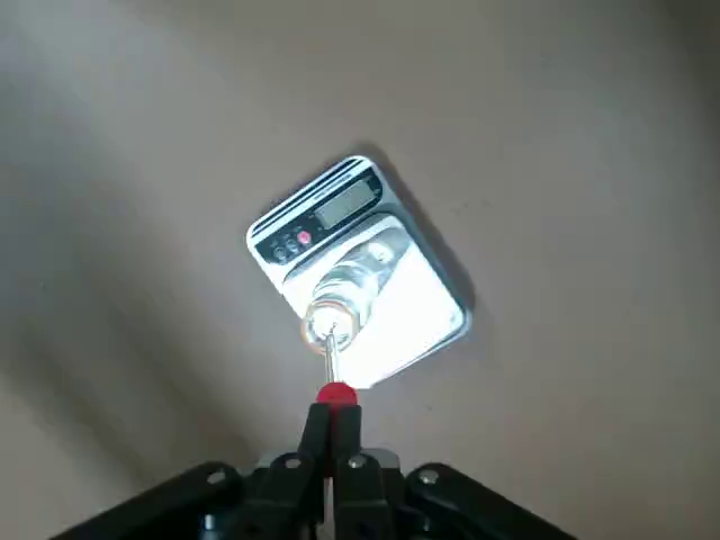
**Is the balance beyond where the jaws end up after a 540 millimeters advance along their pointing direction? Answer yes or no.**
no

**Within 26 millimeters, is the end effector aimed at the balance? Answer yes or no.**
no

